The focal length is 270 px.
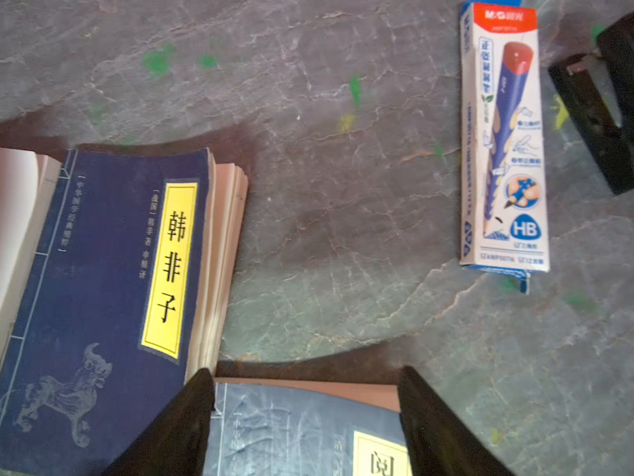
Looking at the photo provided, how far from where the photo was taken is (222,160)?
0.637 ft

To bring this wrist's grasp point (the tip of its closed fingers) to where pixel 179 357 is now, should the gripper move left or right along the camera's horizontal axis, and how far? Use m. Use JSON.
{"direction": "left", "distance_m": 0.076}

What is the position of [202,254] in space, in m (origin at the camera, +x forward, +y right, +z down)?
(0.162, -0.071, 0.009)

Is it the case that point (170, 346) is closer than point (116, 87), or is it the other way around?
point (170, 346)

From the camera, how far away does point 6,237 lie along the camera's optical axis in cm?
15.9

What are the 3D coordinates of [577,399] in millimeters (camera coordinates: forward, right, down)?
(182, 169, 98)

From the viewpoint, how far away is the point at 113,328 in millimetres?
163

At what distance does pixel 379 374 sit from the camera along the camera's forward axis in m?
0.18

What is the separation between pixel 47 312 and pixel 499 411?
0.29 metres

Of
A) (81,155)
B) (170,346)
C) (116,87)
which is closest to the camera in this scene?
(170,346)

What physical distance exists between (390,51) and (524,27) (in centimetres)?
9.5

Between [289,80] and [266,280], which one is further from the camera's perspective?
[289,80]

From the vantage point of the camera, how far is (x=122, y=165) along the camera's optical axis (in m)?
0.18

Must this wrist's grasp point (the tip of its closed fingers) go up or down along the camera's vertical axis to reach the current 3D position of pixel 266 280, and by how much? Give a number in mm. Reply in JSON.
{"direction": "up", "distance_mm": 23}

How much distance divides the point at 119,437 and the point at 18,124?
0.22 metres

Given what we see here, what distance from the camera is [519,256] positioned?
178 millimetres

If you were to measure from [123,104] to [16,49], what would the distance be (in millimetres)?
100

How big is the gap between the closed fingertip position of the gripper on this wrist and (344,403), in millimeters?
91

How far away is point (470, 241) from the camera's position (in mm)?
182

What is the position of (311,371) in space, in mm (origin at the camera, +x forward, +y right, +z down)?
(176, -4, 81)

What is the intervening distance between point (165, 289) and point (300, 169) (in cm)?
11.7

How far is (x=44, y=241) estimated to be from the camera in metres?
0.17

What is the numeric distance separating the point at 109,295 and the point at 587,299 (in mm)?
319

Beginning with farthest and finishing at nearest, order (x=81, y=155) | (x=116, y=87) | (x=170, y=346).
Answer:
(x=116, y=87), (x=81, y=155), (x=170, y=346)

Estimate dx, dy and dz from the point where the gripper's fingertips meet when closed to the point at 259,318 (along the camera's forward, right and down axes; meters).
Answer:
(0.083, -0.035, 0.001)

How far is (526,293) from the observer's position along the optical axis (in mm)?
189
